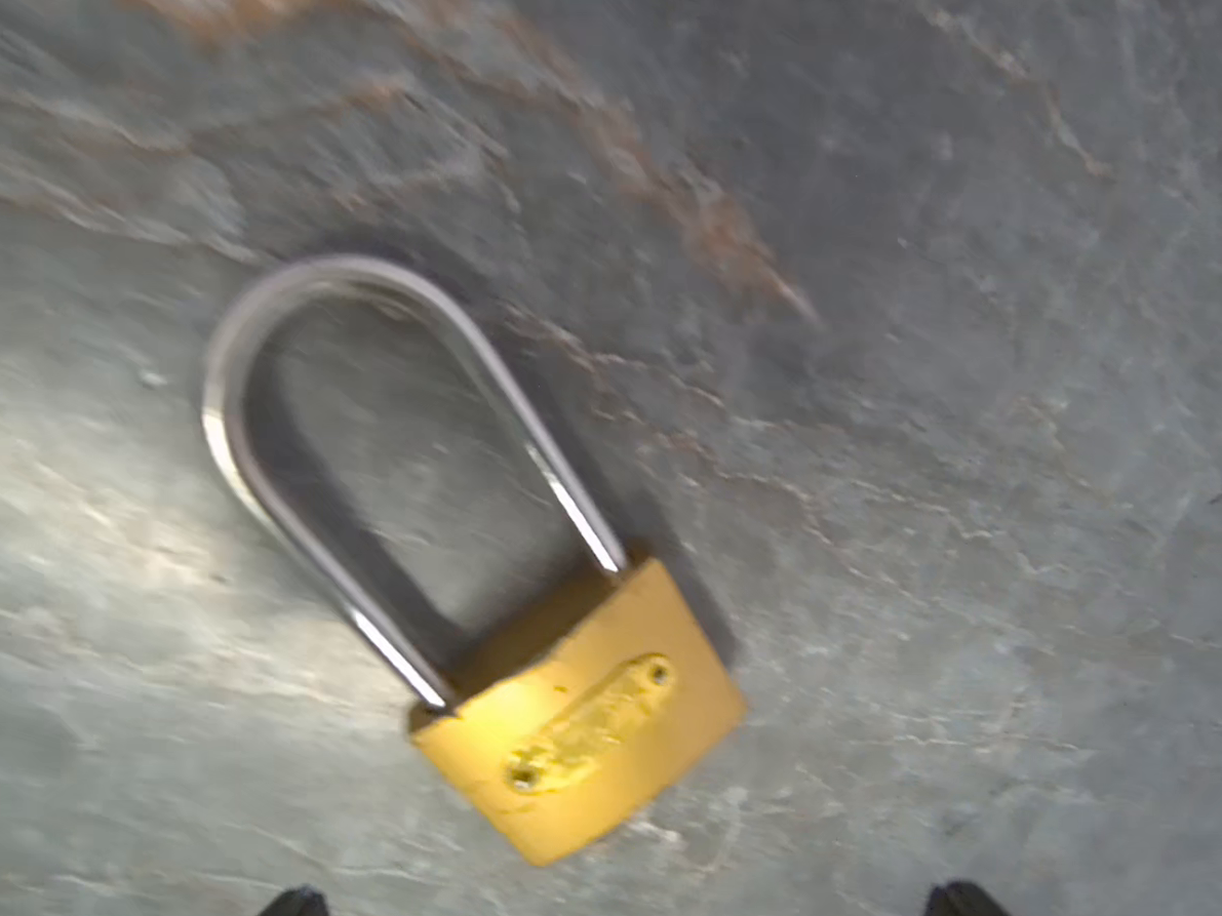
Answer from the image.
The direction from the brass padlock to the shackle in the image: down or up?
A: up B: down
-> A
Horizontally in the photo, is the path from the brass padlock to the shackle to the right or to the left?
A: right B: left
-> B
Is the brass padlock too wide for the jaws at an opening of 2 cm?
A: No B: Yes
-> B
